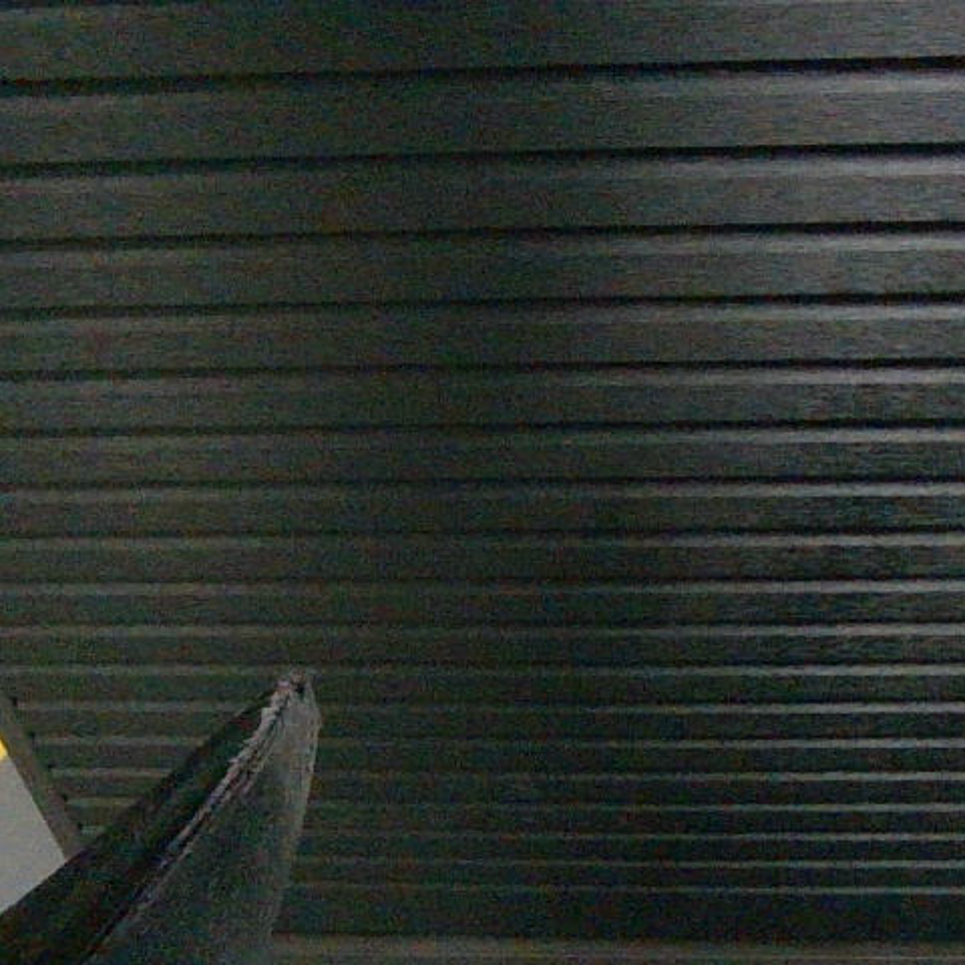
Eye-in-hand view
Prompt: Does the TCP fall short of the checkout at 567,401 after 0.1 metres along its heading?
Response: yes

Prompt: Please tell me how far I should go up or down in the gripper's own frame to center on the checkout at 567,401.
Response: 0.047 metres down

